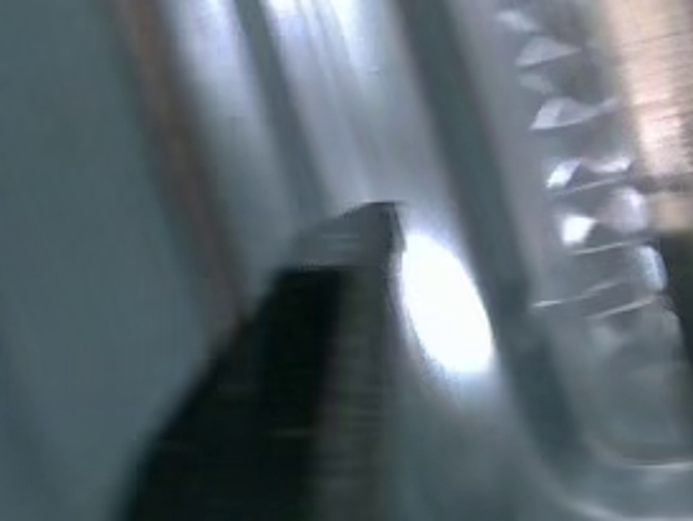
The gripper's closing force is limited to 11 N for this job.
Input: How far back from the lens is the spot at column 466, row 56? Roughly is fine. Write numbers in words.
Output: twenty-one centimetres
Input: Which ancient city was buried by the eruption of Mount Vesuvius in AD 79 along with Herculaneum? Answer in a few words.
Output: The Roman city of Pompeii
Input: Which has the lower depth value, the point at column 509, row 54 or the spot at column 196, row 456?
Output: the spot at column 196, row 456
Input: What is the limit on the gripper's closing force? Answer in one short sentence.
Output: The closing force is limited to 11 N.
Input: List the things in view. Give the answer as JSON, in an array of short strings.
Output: ["dark pointed shape", "shiny grey ridged surface", "crinkled shiny edge", "brownish strip", "plain grey-blue area"]
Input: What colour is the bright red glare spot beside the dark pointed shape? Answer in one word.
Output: White
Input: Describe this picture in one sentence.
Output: A blurry close-up shows a dark pointed shape in front of a shiny grey surface with ridges and a crinkled, reflective part on the right.
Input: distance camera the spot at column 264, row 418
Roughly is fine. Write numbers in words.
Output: seven centimetres
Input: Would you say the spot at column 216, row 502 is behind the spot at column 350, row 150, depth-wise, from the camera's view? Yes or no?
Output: no
